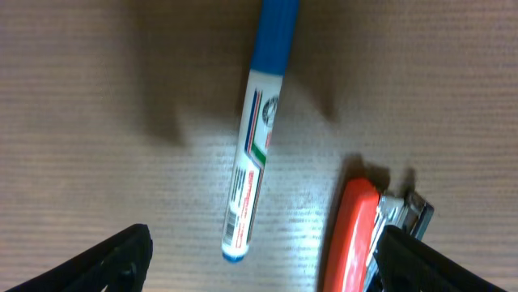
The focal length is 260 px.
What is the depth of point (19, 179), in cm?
14.0
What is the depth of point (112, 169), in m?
0.139
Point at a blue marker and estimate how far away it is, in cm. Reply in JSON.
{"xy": [273, 37], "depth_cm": 10.5}
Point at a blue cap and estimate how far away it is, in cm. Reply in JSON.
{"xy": [276, 57], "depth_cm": 10.7}
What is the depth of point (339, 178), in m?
0.140
